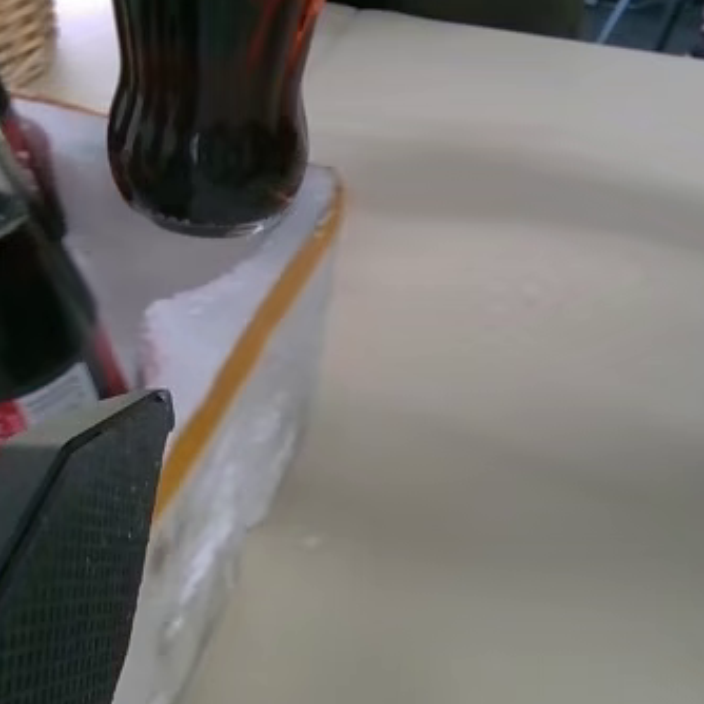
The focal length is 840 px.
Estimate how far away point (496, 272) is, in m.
0.404
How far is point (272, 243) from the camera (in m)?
0.251
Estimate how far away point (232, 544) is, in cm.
26.5
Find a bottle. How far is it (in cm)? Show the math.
Position in the image: (216, 36)
Endpoints: (121, 41), (310, 41)
Size in the image = 310 - 121 = 189 px
True size ≈ 4.8 cm
Depth = focal length · true size / size in the image = 840 · 4.8 / 189 = 21.3 cm
